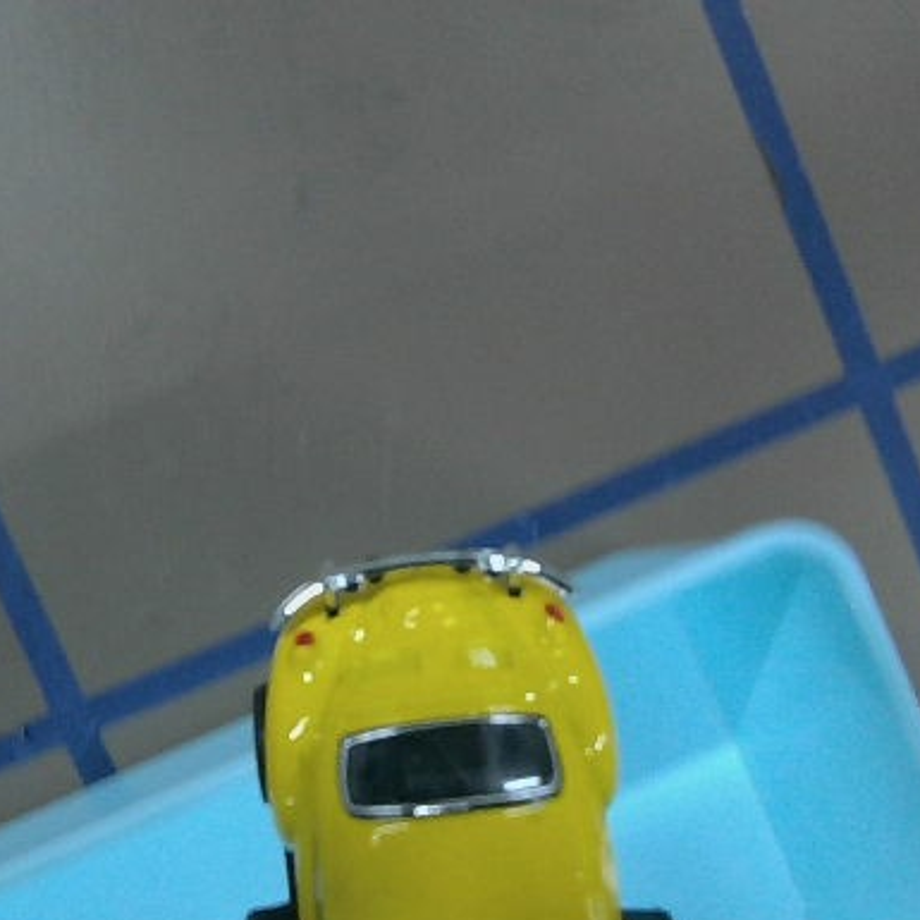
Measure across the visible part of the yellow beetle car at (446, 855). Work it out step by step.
True size ~ 4.2 cm
Opposite edges: (291, 867), (608, 844)
Size in the image = sqrt((608 - 291)**2 + (867 - 844)**2) = 318 px
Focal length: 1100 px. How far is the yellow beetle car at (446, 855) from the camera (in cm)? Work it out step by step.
Distance = focal length * true size / size in the image = 1100 * 4.2 / 318 = 14.5 cm
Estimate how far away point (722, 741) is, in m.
0.307
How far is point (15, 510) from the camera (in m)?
0.300
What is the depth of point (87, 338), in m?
0.298
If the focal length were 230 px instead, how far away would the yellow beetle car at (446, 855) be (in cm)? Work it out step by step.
Distance = focal length * true size / size in the image = 230 * 4.2 / 318 = 3.0 cm
